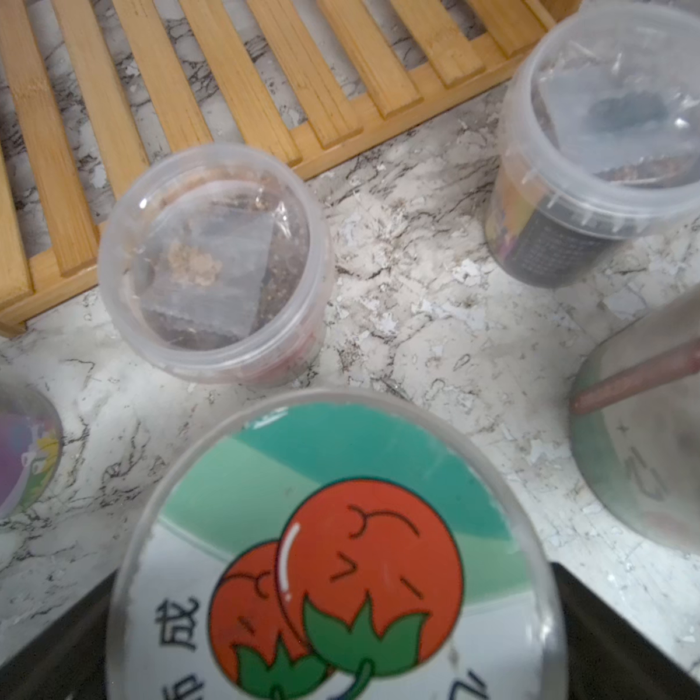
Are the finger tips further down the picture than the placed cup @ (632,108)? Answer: yes
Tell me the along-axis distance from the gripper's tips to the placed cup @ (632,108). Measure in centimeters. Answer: 7.9
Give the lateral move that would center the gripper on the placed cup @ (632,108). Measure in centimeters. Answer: right: 9.1
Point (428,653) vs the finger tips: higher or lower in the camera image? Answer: lower
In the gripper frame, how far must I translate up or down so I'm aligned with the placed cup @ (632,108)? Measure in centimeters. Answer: up: 9.8
